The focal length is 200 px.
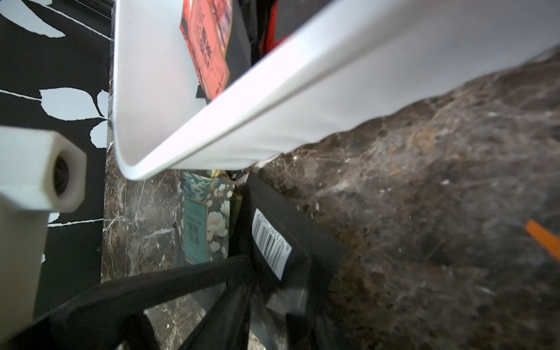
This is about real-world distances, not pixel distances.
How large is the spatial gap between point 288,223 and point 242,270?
0.108 feet

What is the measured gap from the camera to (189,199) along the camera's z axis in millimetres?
148

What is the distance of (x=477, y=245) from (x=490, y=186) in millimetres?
18

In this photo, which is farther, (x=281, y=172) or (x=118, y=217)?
(x=118, y=217)

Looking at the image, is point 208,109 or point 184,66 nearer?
point 208,109

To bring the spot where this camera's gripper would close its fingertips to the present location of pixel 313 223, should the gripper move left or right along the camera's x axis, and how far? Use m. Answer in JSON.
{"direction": "right", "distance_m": 0.017}

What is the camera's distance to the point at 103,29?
0.495 meters

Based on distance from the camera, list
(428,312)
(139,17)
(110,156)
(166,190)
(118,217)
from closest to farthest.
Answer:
(428,312) < (139,17) < (166,190) < (118,217) < (110,156)

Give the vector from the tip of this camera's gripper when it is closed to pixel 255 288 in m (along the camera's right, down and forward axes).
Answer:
(-0.012, 0.003, 0.009)

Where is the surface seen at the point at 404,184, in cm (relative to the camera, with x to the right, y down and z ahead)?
(5.0, 0.2, 7.6)

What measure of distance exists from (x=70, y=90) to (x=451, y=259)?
2.205 ft

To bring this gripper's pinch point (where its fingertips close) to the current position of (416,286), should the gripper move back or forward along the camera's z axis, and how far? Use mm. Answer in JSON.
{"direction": "back", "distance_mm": 23}

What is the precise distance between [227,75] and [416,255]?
0.355 feet

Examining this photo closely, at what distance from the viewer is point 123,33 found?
0.399ft

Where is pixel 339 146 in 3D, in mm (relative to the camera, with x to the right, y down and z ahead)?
(30, -15, 94)

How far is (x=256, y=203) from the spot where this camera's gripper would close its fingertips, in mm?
45

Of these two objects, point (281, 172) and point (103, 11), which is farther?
point (103, 11)

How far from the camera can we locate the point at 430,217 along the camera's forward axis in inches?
2.77

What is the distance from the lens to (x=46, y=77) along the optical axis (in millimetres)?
412

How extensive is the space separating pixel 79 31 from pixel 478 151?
732mm

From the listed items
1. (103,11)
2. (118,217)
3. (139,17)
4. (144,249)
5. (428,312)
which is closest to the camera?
(428,312)

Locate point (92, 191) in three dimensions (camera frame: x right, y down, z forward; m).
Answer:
(-0.415, 0.024, 0.443)

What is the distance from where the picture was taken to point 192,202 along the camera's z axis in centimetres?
14.5

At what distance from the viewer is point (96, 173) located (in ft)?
1.481

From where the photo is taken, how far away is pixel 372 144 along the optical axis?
84 mm

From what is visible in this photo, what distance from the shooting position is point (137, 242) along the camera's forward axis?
0.893 feet

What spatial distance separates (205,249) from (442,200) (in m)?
0.128
